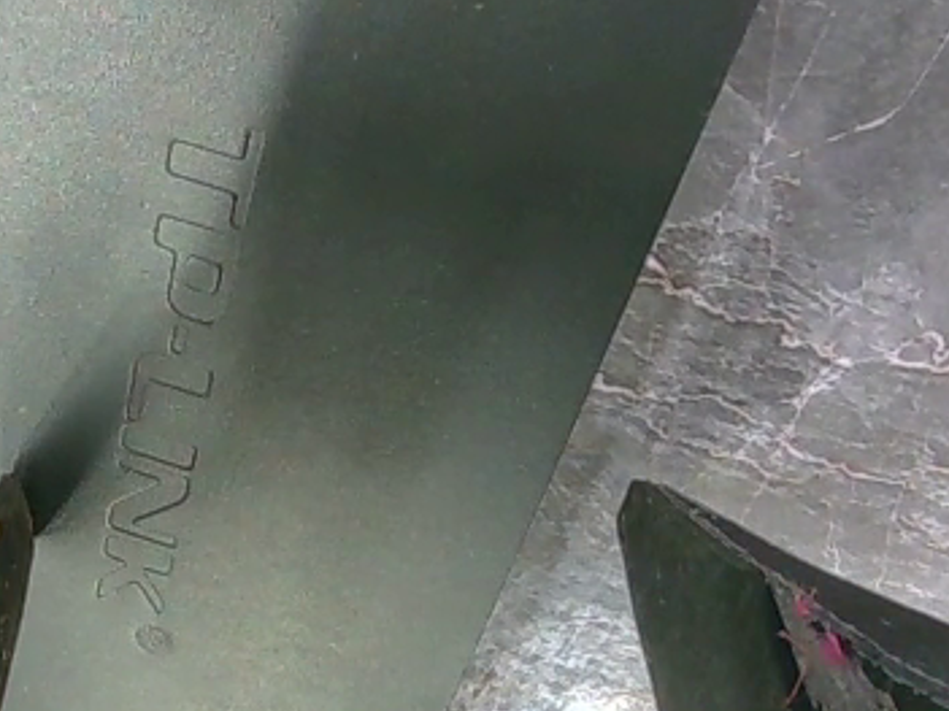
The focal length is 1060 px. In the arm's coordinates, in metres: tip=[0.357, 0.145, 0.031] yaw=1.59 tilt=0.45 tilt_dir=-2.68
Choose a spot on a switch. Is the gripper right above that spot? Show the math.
Switch: pixel (263, 201)
Where the gripper would land: (324, 512)
Offset right in the picture ≈ -0.005 m
Offset up in the picture ≈ 0.047 m
Picture right, in the arm's axes = (cos(yaw), sin(yaw)) = (cos(1.59), sin(1.59)) = (-0.019, 1.000)
Picture up, in the arm's axes = (-sin(yaw), cos(yaw)) = (-1.000, -0.019)
Move = offset right · picture right + offset up · picture up = -0.005 · (-0.019, 1.000) + 0.047 · (-1.000, -0.019) = (-0.047, -0.006) m
New position = tip + move = (0.357, 0.145) + (-0.047, -0.006) = (0.310, 0.139) m
Length of the move = √((-0.047)² + (-0.006)²) = 0.047 m
Lined up (within 0.02 m)? 0.047 ≥ 0.02, so no
